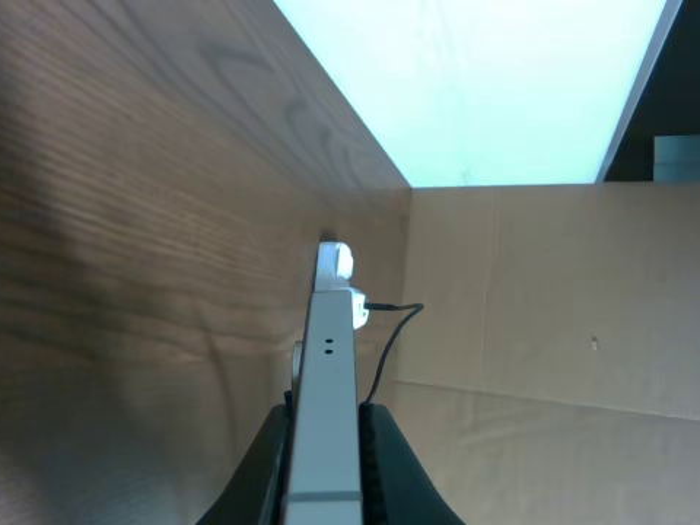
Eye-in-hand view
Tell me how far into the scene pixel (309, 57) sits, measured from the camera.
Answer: Looks like 21.9 inches.
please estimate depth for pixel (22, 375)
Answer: Looks like 9.8 inches.
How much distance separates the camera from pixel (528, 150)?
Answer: The depth is 31.0 inches.
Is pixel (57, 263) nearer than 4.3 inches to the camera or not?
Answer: No.
